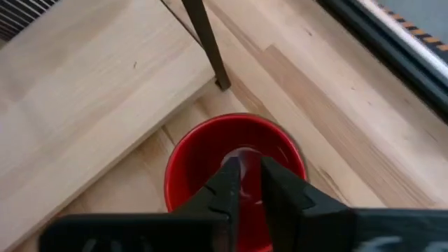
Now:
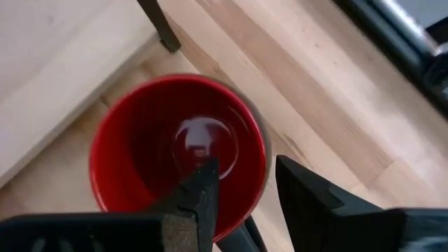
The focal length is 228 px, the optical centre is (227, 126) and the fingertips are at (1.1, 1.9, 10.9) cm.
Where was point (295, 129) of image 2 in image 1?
[330, 163]
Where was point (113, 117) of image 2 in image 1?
[180, 150]
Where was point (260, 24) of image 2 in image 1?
[303, 71]
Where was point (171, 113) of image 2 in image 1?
[223, 145]
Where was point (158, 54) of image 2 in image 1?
[211, 91]
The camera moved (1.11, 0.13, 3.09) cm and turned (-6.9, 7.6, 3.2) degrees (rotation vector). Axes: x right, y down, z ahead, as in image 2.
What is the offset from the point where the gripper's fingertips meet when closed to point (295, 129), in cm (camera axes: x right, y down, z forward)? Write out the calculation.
Match in image 1: (330, 163)
Lens distortion: small
Without the rotation = (330, 163) rotated by (6.9, -7.6, -3.2) degrees = (296, 129)
Parallax in x = 296 − 295 = 1 px, too small to triangulate
Estimated depth ≈ 21.6 cm
Right of the camera = (x − centre x) × depth / focal length = (295 − 227) × 21.6 / 228 = 6.4 cm
Down from the camera = (y − centre y) × depth / focal length = (129 − 126) × 21.6 / 228 = 0.3 cm
From the fingertips = (right, down, depth) − fingertips = (6.4, 0.3, 21.6) − (1.1, 1.9, 10.9) = (5.3, -1.6, 10.7) cm
If I closed now, would that point be between the fingertips? no
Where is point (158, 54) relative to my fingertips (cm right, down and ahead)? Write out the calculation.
Match in image 1: (211, 91)
Lens distortion: small
Without the rotation = (211, 91) rotated by (6.9, -7.6, -3.2) degrees = (176, 63)
Parallax in x = 176 − 158 = 18 px
Pixels from centre = 176 − 227 = -51 px
Depth = (focal length × move right − pixels from centre × move ahead) / parallax = (228 × 1.11 − (-51) × 3.09) / 18 = (253.08 − (-157.59)) / 18 = 410.67 / 18 = 22.8 cm
Right of the camera = (x − centre x) × depth / focal length = (158 − 227) × 22.8 / 228 = -6.9 cm
Down from the camera = (y − centre y) × depth / focal length = (54 − 126) × 22.8 / 228 = -7.2 cm
From the fingertips = (right, down, depth) − fingertips = (-6.9, -7.2, 22.8) − (1.1, 1.9, 10.9) = (-8.0, -9.1, 11.9) cm
If I closed now, would that point be between the fingertips? no
